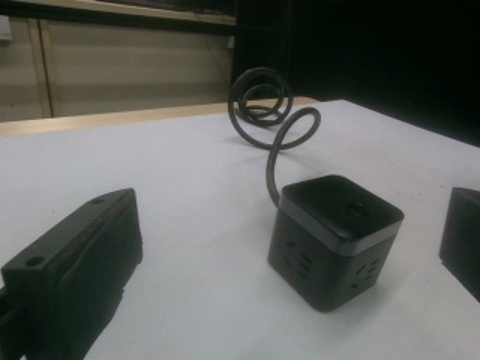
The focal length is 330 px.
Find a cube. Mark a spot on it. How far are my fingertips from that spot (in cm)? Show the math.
Where the fingertips would meet: pixel (285, 201), depth ≈ 11.4 cm
Cube: pixel (333, 242), depth ≈ 17.1 cm
Ahead = object depth − fingertip depth = 17.1 − 11.4 = 5.7 cm
Right of the fingertips ≈ 3.0 cm
Down from the fingertips ≈ 2.5 cm
Total distance = √(ahead² + right² + down²) = √(5.7² + 3.0² + 2.5²) = 6.9 cm
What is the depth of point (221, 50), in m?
1.743
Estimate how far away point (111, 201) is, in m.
0.076
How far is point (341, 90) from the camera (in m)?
1.062
